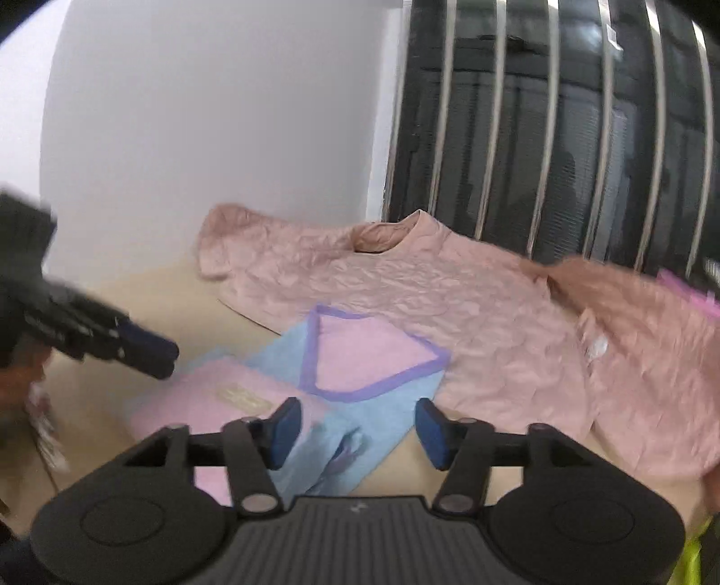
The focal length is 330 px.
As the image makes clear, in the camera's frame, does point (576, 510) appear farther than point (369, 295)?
No

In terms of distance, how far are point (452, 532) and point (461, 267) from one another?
687mm

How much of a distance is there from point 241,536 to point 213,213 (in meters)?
0.674

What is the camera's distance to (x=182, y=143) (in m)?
0.491

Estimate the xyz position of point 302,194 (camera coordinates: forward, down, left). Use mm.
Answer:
(792, -332, 146)

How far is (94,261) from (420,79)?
899mm

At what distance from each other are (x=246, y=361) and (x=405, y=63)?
0.875 m

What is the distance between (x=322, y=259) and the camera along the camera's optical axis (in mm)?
597

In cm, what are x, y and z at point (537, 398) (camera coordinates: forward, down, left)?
(28.9, 7.0, -17.2)

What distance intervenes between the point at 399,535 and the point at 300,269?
20.38 inches

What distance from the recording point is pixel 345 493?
192 mm

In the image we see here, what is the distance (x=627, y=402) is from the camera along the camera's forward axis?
0.927 ft

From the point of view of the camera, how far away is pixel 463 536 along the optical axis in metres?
0.045

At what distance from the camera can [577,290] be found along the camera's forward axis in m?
0.525

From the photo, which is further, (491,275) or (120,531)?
(491,275)

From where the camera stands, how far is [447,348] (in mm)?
363

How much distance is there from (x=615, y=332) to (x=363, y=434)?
470mm

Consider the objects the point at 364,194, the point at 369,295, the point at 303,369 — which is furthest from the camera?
the point at 364,194

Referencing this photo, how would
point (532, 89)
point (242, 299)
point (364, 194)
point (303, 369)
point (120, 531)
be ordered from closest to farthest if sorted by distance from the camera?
point (120, 531)
point (303, 369)
point (242, 299)
point (532, 89)
point (364, 194)

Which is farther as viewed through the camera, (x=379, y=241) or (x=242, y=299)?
(x=379, y=241)

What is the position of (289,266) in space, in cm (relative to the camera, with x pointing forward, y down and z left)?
(53.3, -9.8, 11.6)

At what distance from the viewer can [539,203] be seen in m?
0.632

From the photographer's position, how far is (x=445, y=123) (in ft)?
2.260
